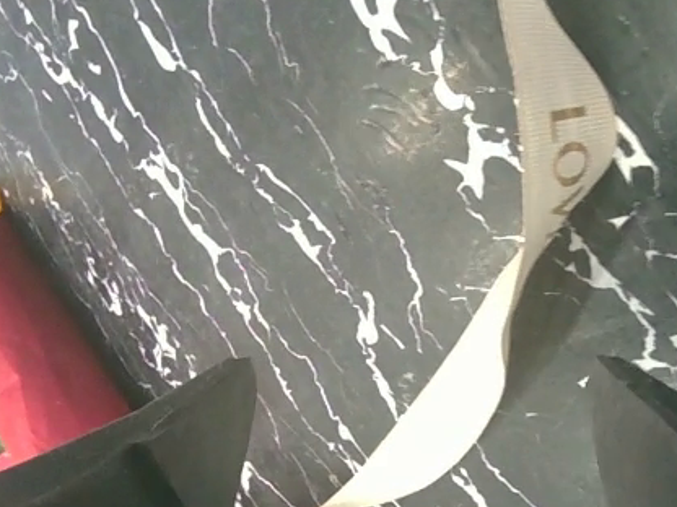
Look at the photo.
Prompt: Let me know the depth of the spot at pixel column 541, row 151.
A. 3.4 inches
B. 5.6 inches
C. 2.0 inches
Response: B. 5.6 inches

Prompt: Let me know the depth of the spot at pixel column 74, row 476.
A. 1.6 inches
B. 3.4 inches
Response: B. 3.4 inches

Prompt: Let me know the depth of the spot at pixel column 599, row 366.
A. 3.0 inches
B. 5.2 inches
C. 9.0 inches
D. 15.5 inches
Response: B. 5.2 inches

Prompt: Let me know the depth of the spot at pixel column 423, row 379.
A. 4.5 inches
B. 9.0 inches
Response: B. 9.0 inches

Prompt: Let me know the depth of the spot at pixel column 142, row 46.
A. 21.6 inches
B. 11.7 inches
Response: B. 11.7 inches

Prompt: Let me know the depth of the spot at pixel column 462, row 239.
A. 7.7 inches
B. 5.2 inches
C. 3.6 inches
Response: A. 7.7 inches

